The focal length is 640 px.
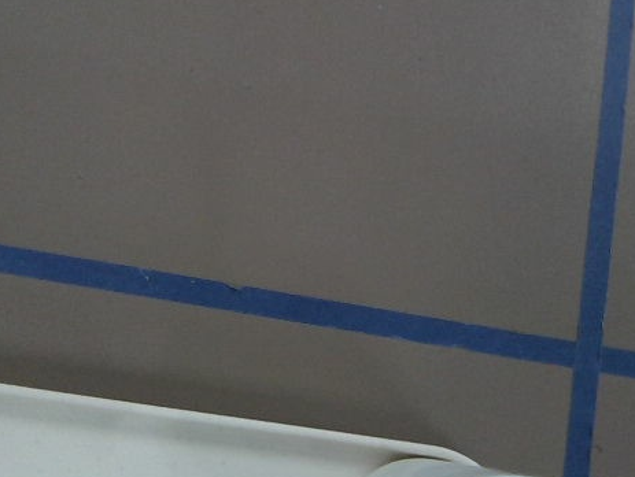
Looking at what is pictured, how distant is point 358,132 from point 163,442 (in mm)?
131

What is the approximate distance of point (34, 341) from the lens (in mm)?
216

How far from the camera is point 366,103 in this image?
0.243 metres

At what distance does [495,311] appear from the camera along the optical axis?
23.5cm

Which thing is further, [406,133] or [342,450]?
[406,133]

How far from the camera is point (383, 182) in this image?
0.783ft

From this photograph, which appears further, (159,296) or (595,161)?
(595,161)

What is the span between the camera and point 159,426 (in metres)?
0.212

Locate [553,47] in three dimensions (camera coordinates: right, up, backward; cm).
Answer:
(9.2, 7.5, -25.5)

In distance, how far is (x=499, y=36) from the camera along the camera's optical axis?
253 millimetres

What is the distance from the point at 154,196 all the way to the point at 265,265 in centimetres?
4.7

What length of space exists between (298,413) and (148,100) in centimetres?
12.5

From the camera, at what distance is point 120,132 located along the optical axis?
0.231 meters

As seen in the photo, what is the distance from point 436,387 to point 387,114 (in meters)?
0.103

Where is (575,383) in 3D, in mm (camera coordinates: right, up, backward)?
(94, -53, -234)

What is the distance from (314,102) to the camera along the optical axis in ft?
0.791

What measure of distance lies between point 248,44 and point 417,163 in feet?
0.255

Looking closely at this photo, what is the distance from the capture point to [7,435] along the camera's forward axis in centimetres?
20.8

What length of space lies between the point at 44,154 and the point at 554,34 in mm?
199

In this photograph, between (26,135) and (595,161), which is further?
(595,161)

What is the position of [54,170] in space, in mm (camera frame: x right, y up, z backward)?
(-94, 24, -226)
